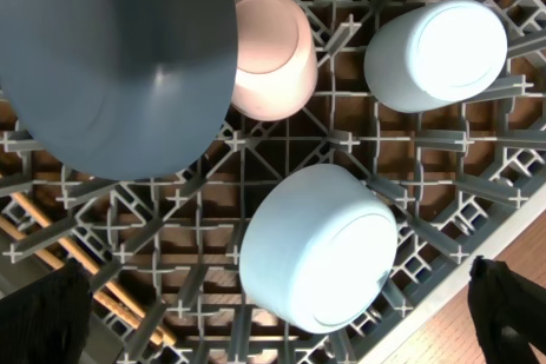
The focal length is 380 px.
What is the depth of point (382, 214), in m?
0.25
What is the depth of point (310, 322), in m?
0.24
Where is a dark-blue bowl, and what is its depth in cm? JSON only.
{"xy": [104, 52], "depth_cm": 19.8}
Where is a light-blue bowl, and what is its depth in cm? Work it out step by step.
Pixel: (316, 250)
Endpoints: (279, 317), (359, 180)
Size in the image = √((359 − 279)² + (317 − 180)²) = 159 px
Real size ≈ 10.3 cm
Distance from the camera = focal length × real size / size in the image = 380 × 10.3 / 159 = 24.6 cm
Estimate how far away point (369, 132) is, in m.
0.34
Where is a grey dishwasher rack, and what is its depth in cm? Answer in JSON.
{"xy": [452, 169], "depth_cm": 34.3}
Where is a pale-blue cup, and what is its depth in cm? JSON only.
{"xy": [436, 53], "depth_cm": 21.5}
